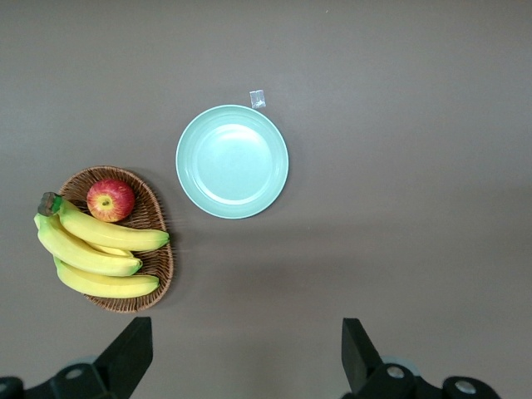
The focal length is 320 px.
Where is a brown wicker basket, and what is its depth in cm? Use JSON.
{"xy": [146, 215], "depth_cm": 59.7}
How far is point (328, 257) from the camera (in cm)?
60.1
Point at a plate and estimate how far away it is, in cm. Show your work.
Pixel: (231, 154)
Edge pixels: (232, 105), (232, 218)
Apparent size = 218 - 105 = 113 px
Real size ≈ 19.9 cm
Depth = focal length × real size / apparent size = 320 × 19.9 / 113 = 56.4 cm
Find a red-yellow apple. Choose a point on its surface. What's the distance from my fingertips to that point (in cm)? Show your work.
Where the fingertips would meet: at (248, 324), depth ≈ 16.4 cm
Red-yellow apple: at (110, 197), depth ≈ 54.3 cm
Ahead = object depth - fingertip depth = 54.3 - 16.4 = 37.9 cm
Right of the fingertips ≈ -25.8 cm
Down from the fingertips ≈ -7.2 cm
Distance = √(ahead² + right² + down²) = √(37.9² + (-25.8)² + (-7.2)²) = 46.4 cm
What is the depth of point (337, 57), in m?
0.549
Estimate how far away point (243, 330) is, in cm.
63.5
